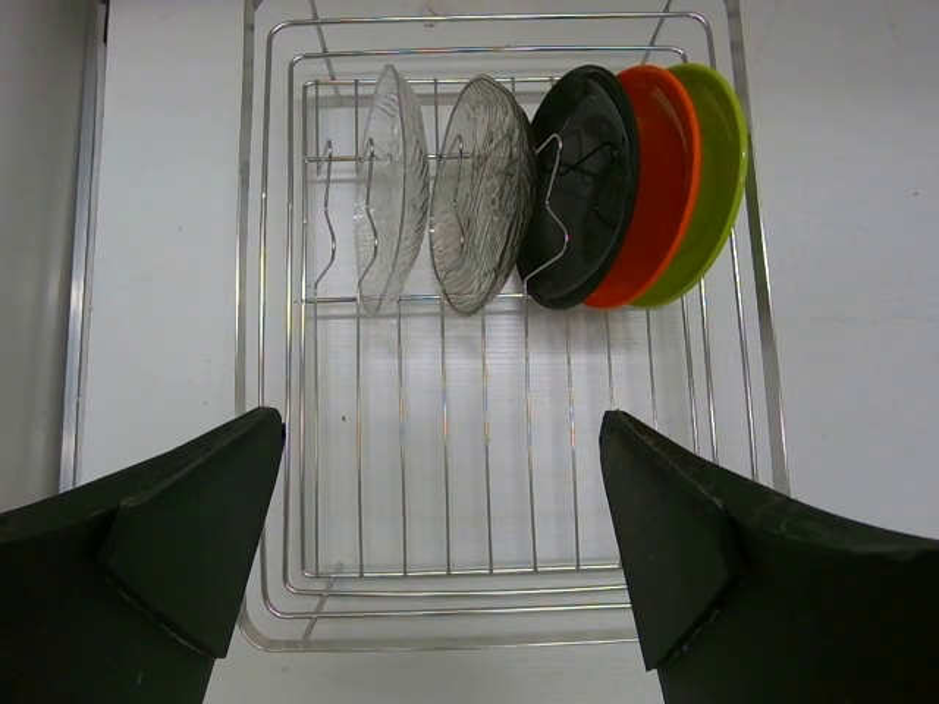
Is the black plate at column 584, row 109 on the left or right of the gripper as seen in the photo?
right

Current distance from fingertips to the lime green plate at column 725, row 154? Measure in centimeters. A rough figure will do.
about 25 centimeters

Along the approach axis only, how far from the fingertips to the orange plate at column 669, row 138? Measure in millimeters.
about 219 millimeters

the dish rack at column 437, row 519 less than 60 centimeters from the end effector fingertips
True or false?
true

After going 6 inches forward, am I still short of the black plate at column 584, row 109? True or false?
true

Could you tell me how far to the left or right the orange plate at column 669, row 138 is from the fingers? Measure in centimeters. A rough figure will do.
right: 12 centimeters

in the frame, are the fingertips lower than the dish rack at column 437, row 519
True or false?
false

